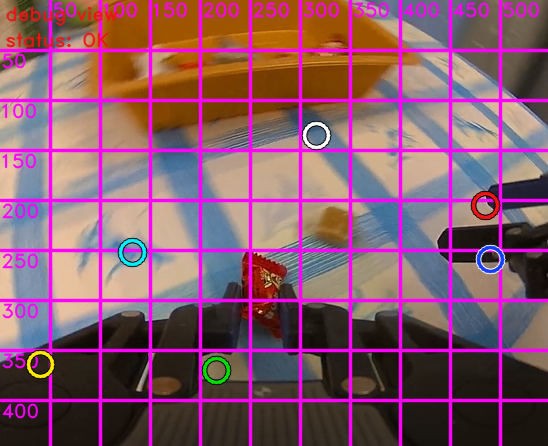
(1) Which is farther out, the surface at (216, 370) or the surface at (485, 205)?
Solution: the surface at (485, 205)
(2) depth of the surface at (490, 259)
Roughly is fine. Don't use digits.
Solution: fourteen centimetres
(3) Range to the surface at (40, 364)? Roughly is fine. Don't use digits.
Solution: six centimetres
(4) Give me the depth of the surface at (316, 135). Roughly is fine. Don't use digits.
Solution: twenty-seven centimetres
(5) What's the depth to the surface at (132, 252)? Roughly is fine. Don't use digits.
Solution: nineteen centimetres
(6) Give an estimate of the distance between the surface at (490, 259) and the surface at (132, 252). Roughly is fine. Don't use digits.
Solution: twenty centimetres
